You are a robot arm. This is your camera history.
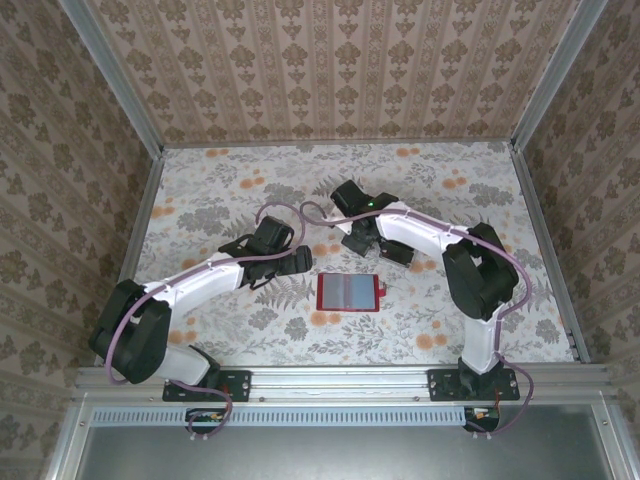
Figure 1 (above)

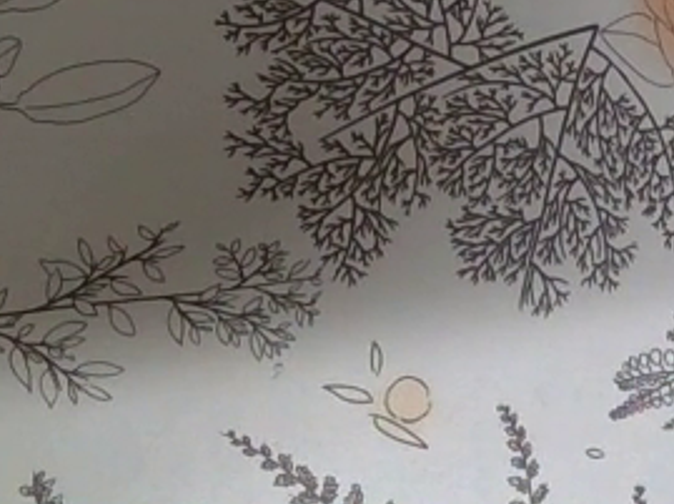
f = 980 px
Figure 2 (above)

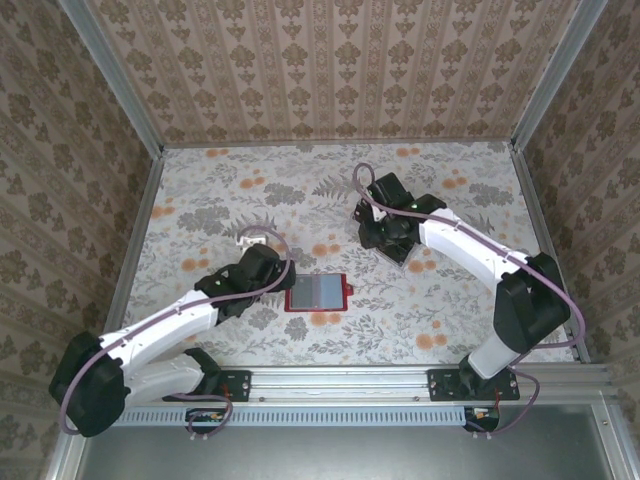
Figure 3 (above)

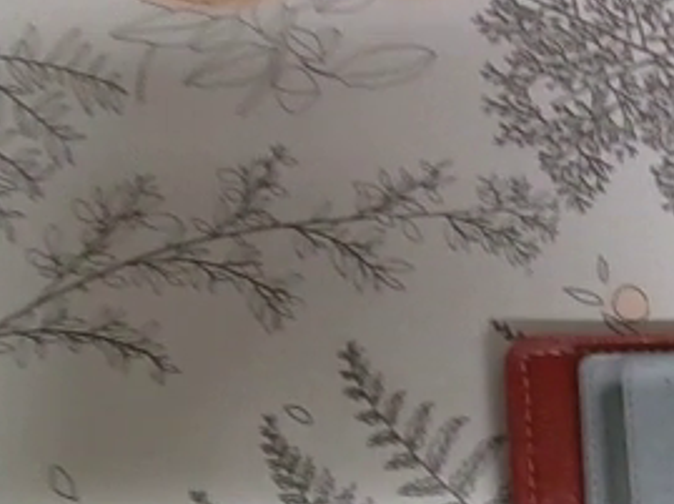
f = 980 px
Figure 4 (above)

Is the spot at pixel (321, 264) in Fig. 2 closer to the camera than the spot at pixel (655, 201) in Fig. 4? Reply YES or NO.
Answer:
YES
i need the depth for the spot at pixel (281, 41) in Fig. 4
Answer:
196 mm
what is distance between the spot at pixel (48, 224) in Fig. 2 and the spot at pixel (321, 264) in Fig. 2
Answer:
41 mm
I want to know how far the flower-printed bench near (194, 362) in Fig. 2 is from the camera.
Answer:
150 mm
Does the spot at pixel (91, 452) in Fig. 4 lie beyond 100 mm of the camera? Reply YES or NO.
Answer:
YES
